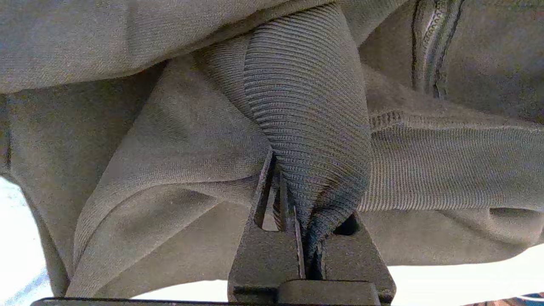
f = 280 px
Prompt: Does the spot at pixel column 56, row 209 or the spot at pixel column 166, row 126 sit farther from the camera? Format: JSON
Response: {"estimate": "spot at pixel column 56, row 209"}

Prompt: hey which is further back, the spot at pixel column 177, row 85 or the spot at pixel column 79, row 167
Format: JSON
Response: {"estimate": "spot at pixel column 79, row 167"}

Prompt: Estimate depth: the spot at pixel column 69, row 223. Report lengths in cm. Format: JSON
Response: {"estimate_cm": 16.4}

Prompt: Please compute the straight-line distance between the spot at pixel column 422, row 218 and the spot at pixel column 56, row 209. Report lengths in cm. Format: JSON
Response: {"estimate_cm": 23.5}

